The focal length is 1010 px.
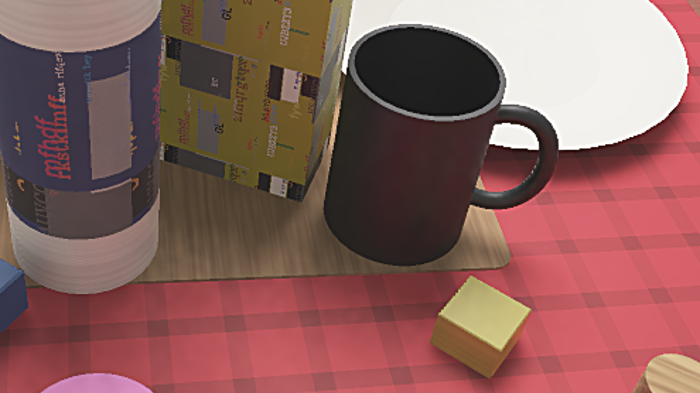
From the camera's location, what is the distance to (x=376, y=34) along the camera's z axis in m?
0.517

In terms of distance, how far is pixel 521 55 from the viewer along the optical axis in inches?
27.18

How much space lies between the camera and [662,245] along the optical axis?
1.917ft

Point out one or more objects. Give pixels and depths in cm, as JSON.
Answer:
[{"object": "plate", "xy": [535, 28], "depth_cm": 71.6}, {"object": "block", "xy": [480, 327], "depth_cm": 49.1}]

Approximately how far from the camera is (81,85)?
40.6 centimetres

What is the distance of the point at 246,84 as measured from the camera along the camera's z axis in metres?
0.519

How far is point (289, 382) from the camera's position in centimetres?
48.0

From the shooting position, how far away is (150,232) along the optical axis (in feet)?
1.647
